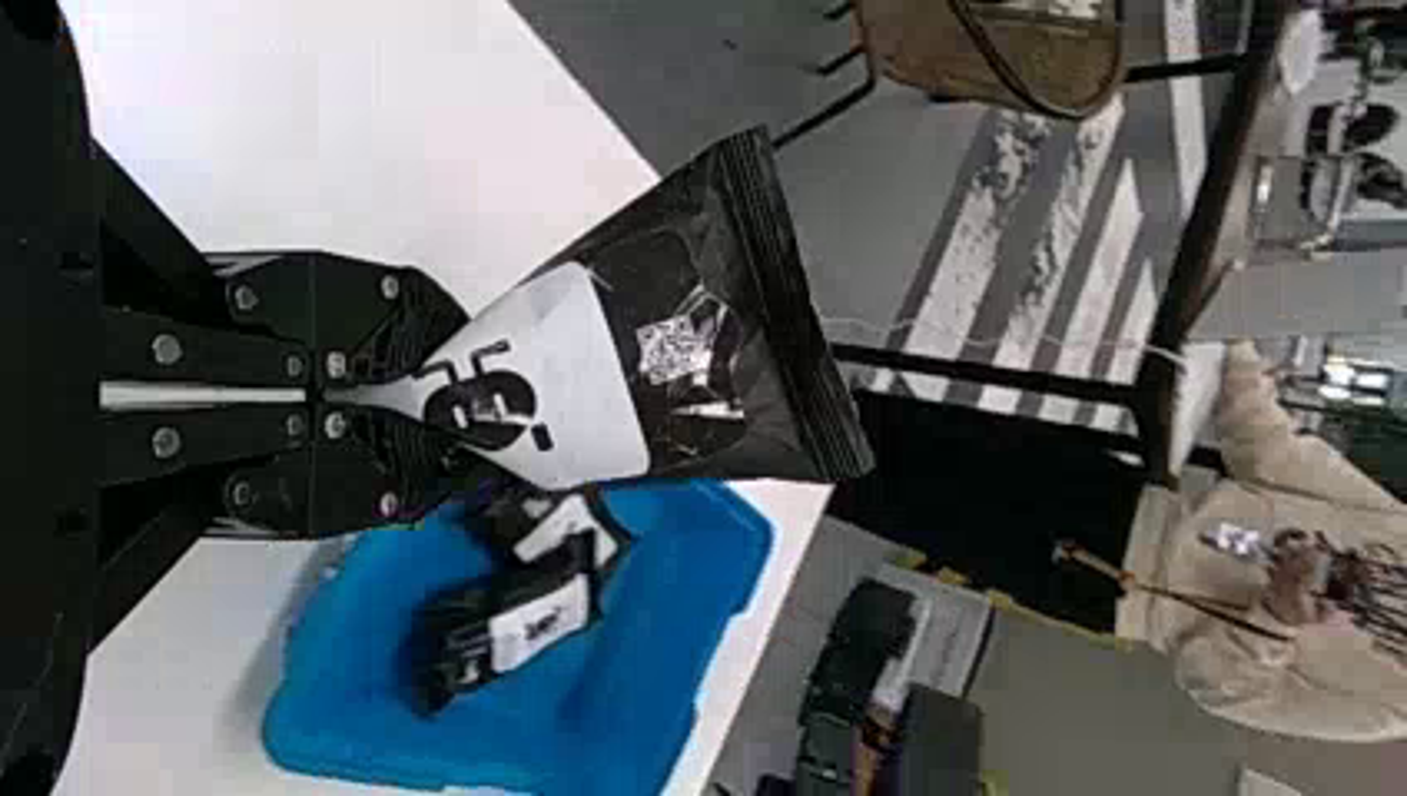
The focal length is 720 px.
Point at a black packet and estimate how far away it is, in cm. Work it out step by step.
Pixel: (499, 618)
Edge pixels: (414, 665), (597, 570)
Apparent size = √((597 − 414)² + (665 − 570)²) = 206 px
Actual size ≈ 12.6 cm
Distance from the camera = focal length × actual size ÷ apparent size = 720 × 12.6 ÷ 206 = 44.0 cm
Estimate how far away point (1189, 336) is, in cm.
115.1
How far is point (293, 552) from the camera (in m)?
0.399
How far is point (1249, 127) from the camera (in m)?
1.328
